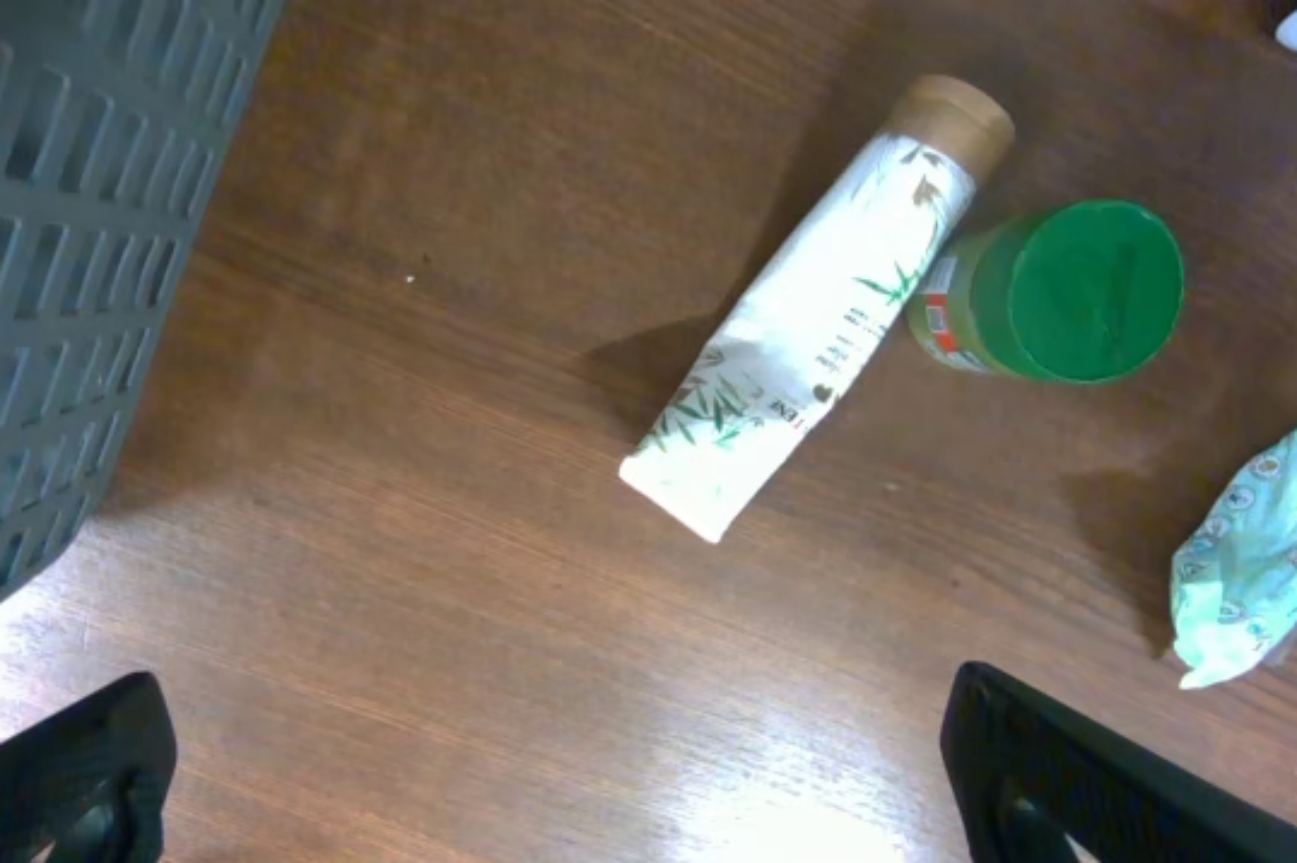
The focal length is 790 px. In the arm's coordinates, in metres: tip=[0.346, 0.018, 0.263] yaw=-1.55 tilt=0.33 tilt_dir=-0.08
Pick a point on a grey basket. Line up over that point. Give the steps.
Grey basket: at (13, 124)
Where the gripper would land: (540, 434)
Offset right in the picture: about -0.122 m
Offset up in the picture: about 0.092 m
Picture right, in the arm's axes = (cos(yaw), sin(yaw)) = (cos(-1.55), sin(-1.55)) = (0.021, -1.000)
Picture up, in the arm's axes = (-sin(yaw), cos(yaw)) = (1.000, 0.021)
Move = offset right * picture right + offset up * picture up = -0.122 * (0.021, -1.000) + 0.092 * (1.000, 0.021) = (0.089, 0.124) m
Target = tip + move = (0.346, 0.018) + (0.089, 0.124) = (0.435, 0.142) m
Length of the move = sqrt(0.089^2 + 0.124^2) = 0.153 m
Lined up already (within 0.02 m)? 0.153 >= 0.02, so no
